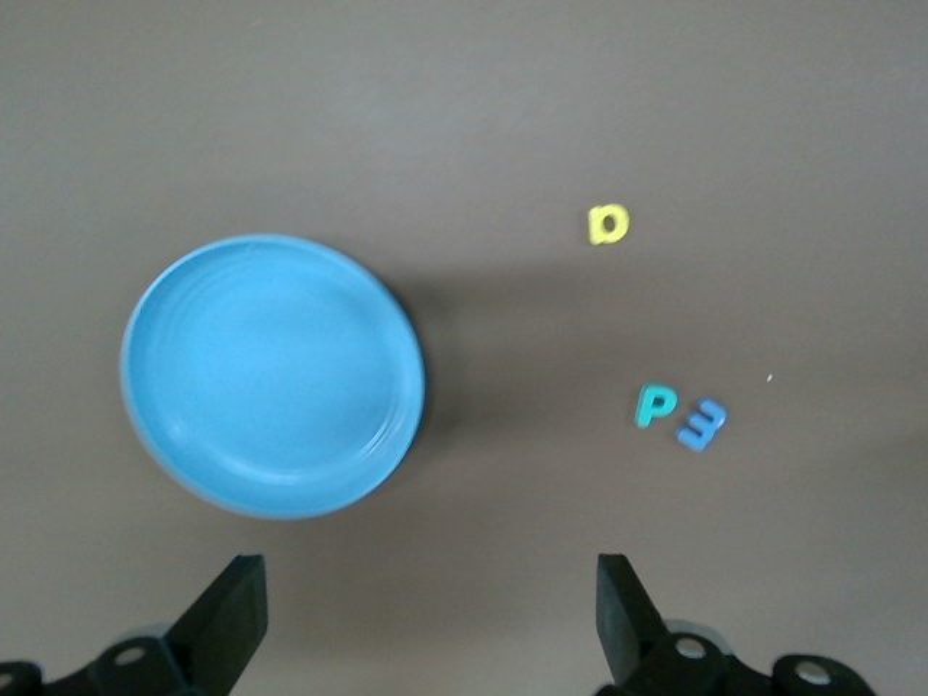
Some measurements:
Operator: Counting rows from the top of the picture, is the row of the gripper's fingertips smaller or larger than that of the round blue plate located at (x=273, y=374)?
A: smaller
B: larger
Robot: B
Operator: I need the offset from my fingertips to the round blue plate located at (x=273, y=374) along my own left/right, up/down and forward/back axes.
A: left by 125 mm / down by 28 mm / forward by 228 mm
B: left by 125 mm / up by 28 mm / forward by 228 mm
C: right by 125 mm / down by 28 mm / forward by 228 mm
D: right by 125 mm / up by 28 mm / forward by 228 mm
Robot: B
